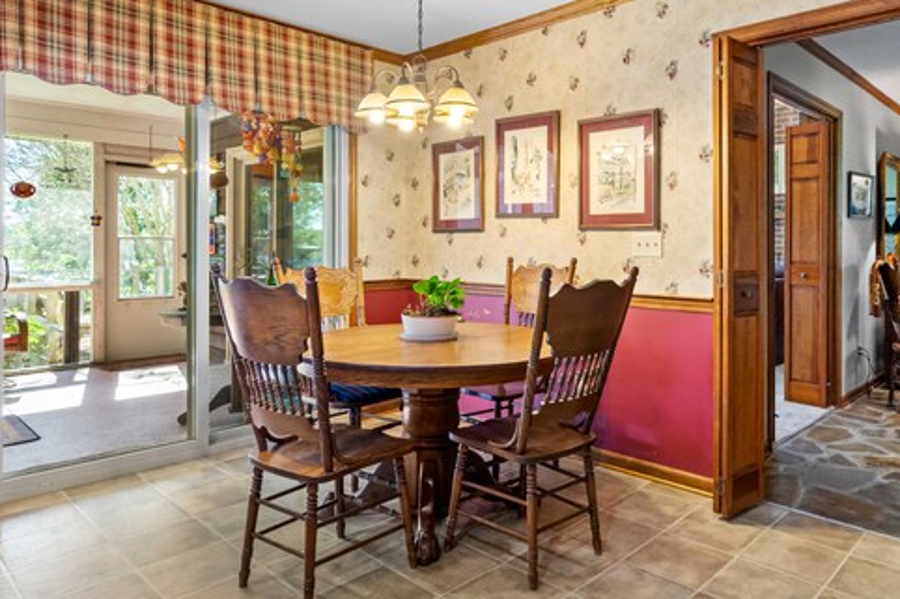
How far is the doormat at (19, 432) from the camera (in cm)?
401.6
